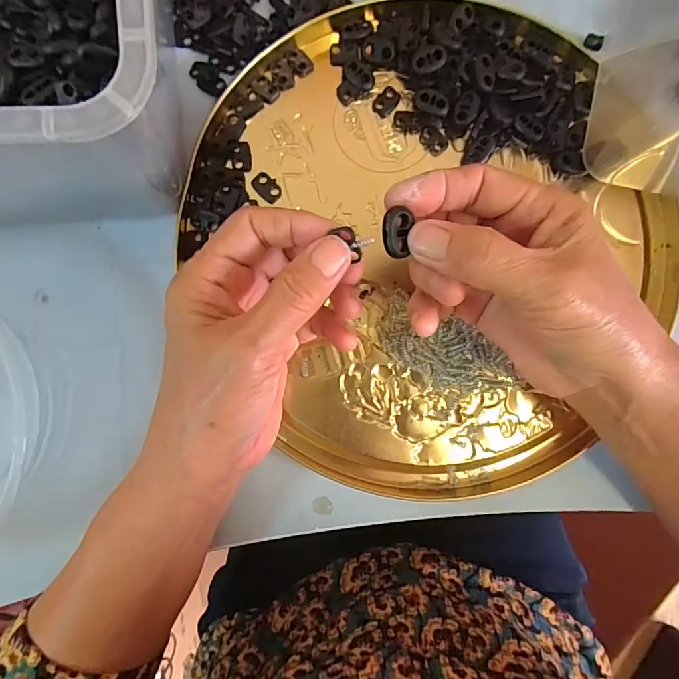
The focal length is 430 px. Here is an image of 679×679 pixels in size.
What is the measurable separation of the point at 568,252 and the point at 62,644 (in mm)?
285

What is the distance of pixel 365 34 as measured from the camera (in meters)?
0.27

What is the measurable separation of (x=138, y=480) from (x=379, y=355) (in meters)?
0.14

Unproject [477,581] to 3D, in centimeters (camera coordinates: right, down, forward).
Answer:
(10.9, 19.2, 34.2)

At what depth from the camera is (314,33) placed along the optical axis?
10.68 inches

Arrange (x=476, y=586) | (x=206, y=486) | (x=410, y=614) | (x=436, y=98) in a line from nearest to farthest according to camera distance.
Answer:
(x=206, y=486) → (x=436, y=98) → (x=410, y=614) → (x=476, y=586)

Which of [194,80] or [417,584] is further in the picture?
[417,584]

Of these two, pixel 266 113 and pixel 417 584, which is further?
pixel 417 584

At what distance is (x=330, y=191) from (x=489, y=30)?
0.14 metres

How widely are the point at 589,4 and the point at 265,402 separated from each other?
0.32 m

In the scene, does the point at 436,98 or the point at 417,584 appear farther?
the point at 417,584

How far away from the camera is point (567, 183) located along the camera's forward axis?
0.27 meters

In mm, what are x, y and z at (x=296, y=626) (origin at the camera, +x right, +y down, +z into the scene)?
(-33, 221, 332)

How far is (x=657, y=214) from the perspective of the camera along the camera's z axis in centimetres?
27.7

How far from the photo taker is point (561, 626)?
345mm

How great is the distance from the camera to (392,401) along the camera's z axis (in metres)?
0.27

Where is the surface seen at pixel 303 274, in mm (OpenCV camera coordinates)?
(-15, -28, 183)

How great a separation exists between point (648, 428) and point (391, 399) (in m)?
0.13

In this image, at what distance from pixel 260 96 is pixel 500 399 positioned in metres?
0.24

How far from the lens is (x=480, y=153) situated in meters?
0.27

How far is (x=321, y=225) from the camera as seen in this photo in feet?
0.64

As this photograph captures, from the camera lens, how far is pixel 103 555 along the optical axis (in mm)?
196

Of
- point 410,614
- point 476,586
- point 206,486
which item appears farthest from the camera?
point 476,586
